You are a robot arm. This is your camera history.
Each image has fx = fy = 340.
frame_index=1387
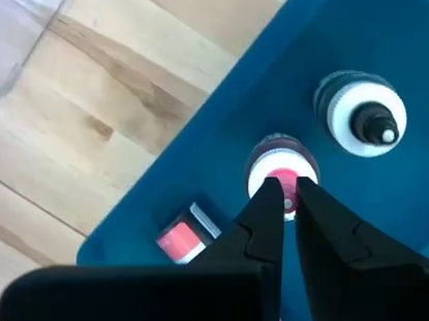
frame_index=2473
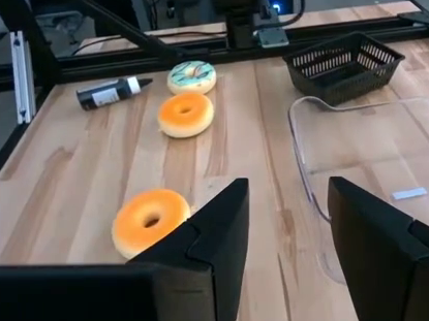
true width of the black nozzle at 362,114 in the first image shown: 1.5 cm.
